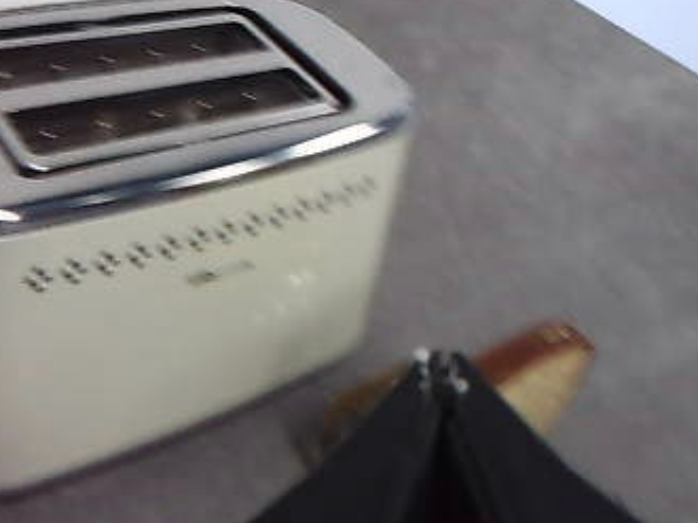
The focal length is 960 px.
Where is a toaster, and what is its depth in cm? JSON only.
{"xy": [117, 206], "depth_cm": 37.7}
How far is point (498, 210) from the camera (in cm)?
73.8
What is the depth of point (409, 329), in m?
0.61
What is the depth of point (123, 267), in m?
0.40
